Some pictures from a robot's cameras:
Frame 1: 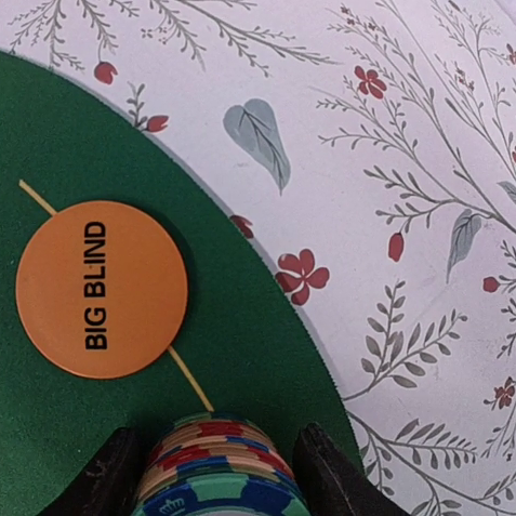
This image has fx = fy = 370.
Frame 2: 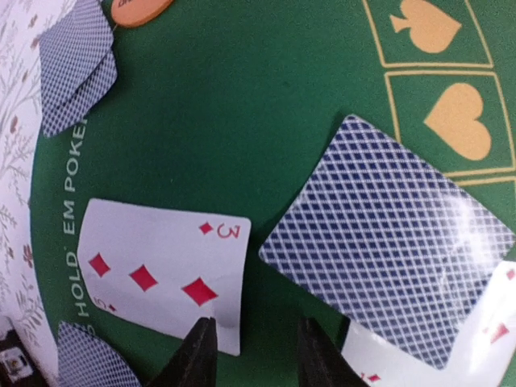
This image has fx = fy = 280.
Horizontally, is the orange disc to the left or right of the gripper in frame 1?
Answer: Left.
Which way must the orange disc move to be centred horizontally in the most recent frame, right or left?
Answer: Right.
